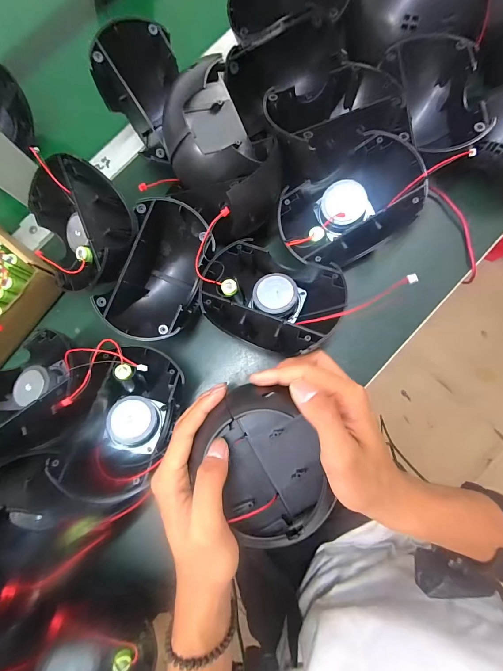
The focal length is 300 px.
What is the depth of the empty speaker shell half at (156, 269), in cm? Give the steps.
Edge pixels: (191, 207), (128, 337)
Real size ≈ 15.1 cm
Size in pixels = sqrt((191 - 128)^2 + (337 - 207)^2) = 144 px
Depth = focal length * real size / size in pixels = 300 * 15.1 / 144 = 31.5 cm
